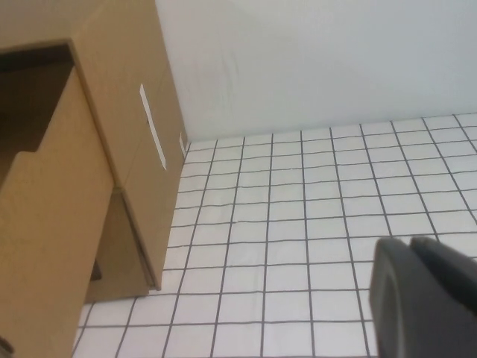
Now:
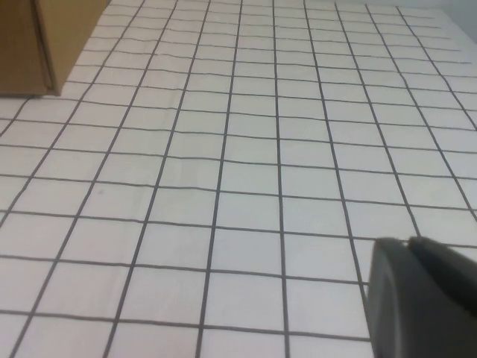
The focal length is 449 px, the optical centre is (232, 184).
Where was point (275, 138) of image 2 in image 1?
[360, 320]
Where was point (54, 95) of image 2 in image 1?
[156, 289]
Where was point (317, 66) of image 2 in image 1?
[387, 214]
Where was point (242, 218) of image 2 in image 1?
out of view
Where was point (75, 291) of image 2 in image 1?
out of view
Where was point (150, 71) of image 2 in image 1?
[231, 244]
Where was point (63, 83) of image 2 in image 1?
[161, 274]
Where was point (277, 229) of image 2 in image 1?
out of view
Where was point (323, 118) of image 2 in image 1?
hidden
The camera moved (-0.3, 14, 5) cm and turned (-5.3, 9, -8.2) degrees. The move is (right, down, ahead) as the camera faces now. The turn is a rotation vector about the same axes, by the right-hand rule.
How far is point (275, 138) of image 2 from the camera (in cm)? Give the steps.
Match in image 1: (360, 320)
Lens distortion: small
Without the rotation = (360, 320) rotated by (5.3, -9, 8.2) degrees = (268, 284)
Shift in y = 284 - 138 = 146 px
Pixels from centre = 284 - 184 = 100 px
Depth = (focal length * move down - pixels from centre * move ahead) / shift = (449 * 14 - 100 * 5) / 146 = (6286 - 500) / 146 = 5786 / 146 = 39.6 cm
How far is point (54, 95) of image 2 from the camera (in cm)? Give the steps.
Match in image 1: (156, 289)
Lens distortion: small
Without the rotation = (156, 289) rotated by (5.3, -9, 8.2) degrees = (71, 232)
Shift in y = 232 - 95 = 137 px
Pixels from centre = 232 - 184 = 48 px
Depth = (focal length * move down - pixels from centre * move ahead) / shift = (449 * 14 - 48 * 5) / 137 = (6286 - 240) / 137 = 6046 / 137 = 44.1 cm
